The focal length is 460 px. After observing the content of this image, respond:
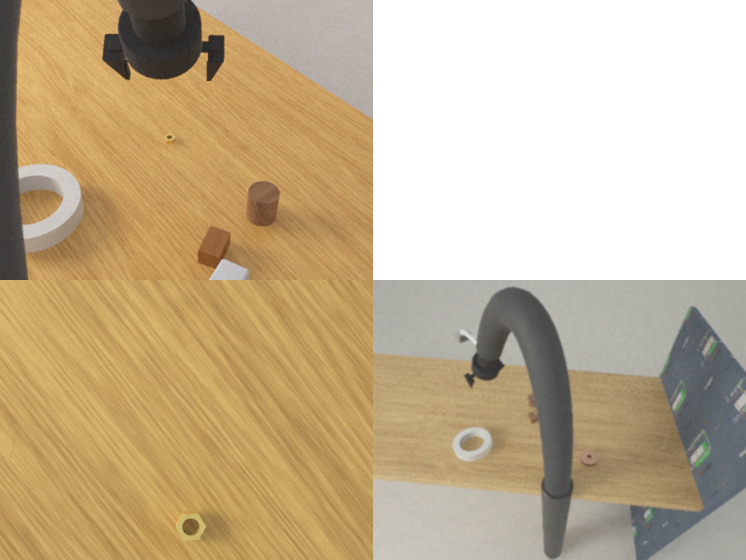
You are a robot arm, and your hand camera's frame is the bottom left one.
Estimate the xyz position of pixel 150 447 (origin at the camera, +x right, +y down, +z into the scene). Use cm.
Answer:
(-1.8, 1.4, 23.4)

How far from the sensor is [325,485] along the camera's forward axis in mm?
232

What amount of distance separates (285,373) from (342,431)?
0.04m

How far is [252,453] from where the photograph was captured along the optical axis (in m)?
0.23

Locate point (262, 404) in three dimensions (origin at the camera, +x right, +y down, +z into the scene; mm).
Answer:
(38, -8, 233)

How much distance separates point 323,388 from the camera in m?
0.23

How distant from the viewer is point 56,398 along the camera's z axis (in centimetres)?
23.4

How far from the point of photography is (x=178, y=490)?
23.3cm

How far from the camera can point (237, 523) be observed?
233 mm

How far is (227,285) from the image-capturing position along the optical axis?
0.766 feet

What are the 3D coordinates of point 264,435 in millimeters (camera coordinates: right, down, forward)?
(39, 8, 233)

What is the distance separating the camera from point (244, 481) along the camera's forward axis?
23.3cm

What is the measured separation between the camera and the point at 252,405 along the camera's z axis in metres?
0.23
